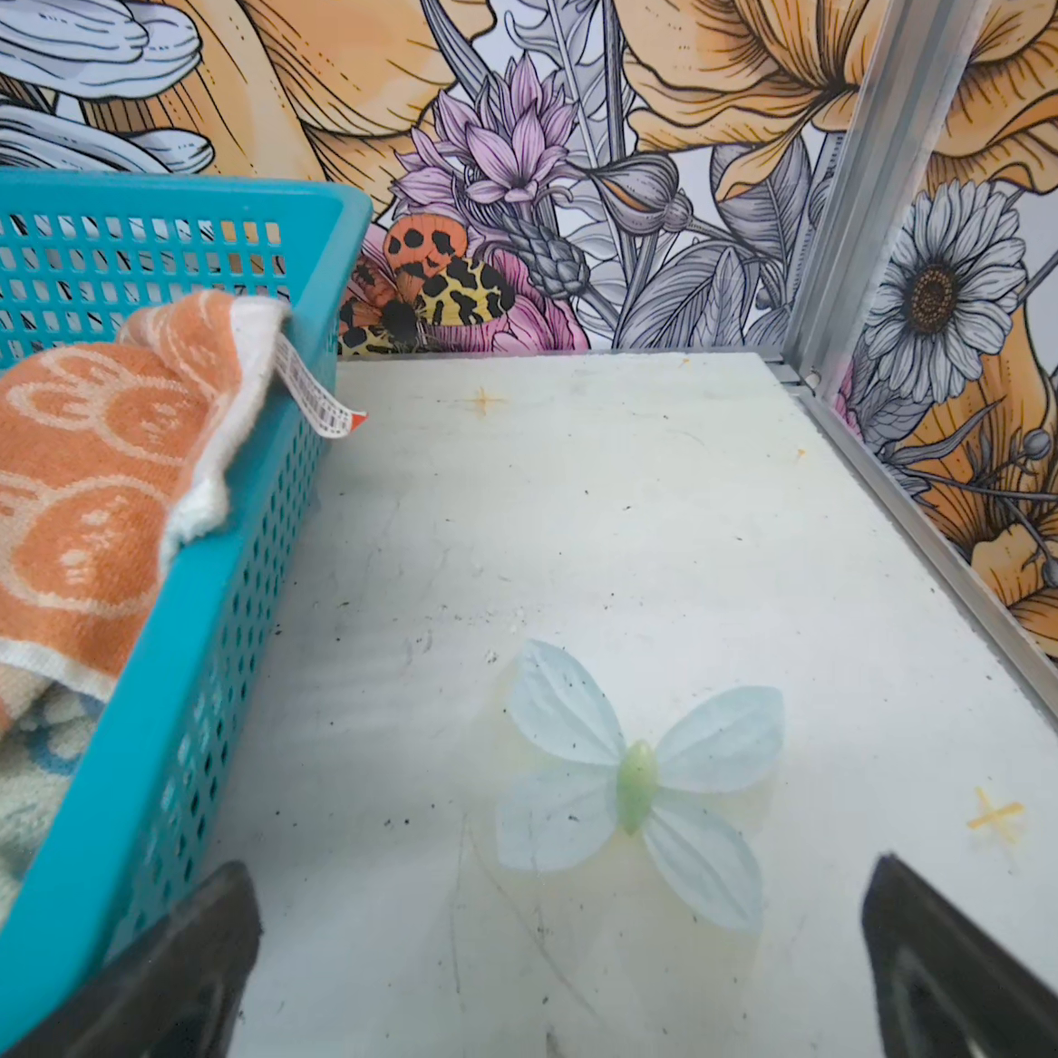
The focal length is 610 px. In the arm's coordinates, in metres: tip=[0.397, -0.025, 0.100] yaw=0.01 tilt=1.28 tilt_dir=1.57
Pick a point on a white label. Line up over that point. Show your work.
White label: pixel (310, 390)
Spot straight below the gripper: (536, 1036)
Error right in the image ~ -0.067 m
Error up in the image ~ 0.115 m
Image right, in the arm's axes = (cos(yaw), sin(yaw)) = (cos(0.01), sin(0.01)) = (1.000, 0.010)
Image up, in the arm's axes = (-sin(yaw), cos(yaw)) = (-0.010, 1.000)
Move = error right * image right + error up * image up = -0.067 * (1.000, 0.010) + 0.115 * (-0.010, 1.000) = (-0.068, 0.114) m
New position = tip + move = (0.397, -0.025) + (-0.068, 0.114) = (0.329, 0.089) m
Length of the move = sqrt((-0.068)**2 + 0.114**2) = 0.133 m
Lined up before moving (within 0.02 m)? 0.133 >= 0.02, so no
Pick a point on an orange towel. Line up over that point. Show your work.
Orange towel: pixel (17, 497)
Spot straight below the gripper: (536, 1036)
Error right in the image ~ -0.157 m
Error up in the image ~ 0.108 m
Image right, in the arm's axes = (cos(yaw), sin(yaw)) = (cos(0.01), sin(0.01)) = (1.000, 0.010)
Image up, in the arm's axes = (-sin(yaw), cos(yaw)) = (-0.010, 1.000)
Move = error right * image right + error up * image up = -0.157 * (1.000, 0.010) + 0.108 * (-0.010, 1.000) = (-0.158, 0.106) m
New position = tip + move = (0.397, -0.025) + (-0.158, 0.106) = (0.239, 0.081) m
Length of the move = sqrt((-0.158)**2 + 0.106**2) = 0.190 m
Lined up before moving (within 0.02 m)? 0.190 >= 0.02, so no
